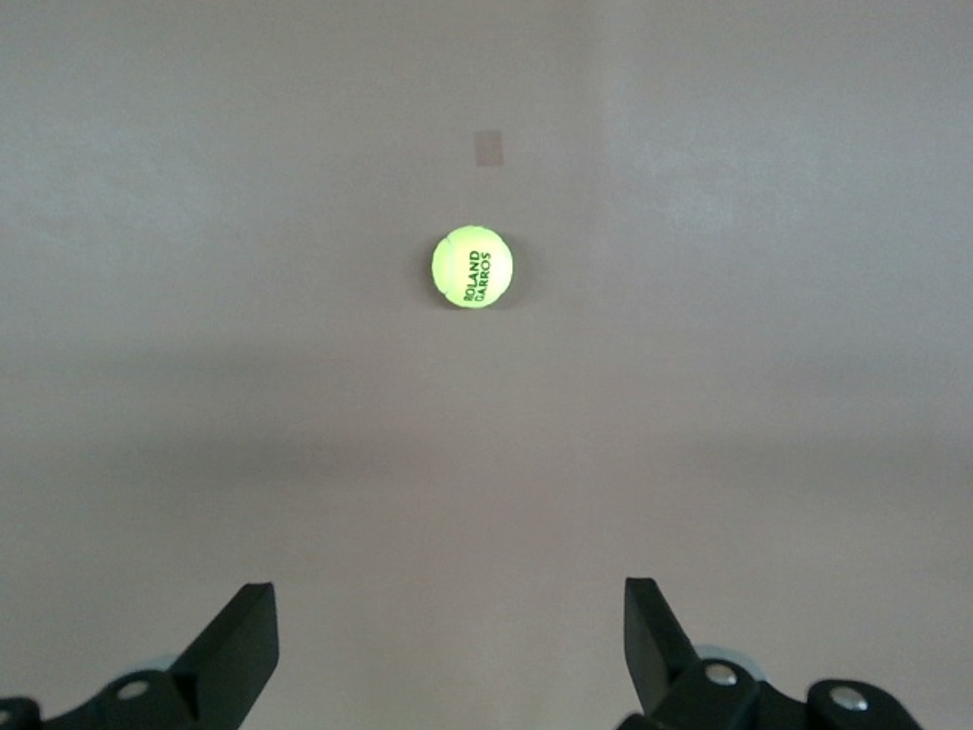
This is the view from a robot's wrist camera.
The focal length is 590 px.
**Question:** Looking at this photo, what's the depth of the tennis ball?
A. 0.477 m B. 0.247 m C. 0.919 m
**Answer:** A.

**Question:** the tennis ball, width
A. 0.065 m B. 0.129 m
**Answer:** A.

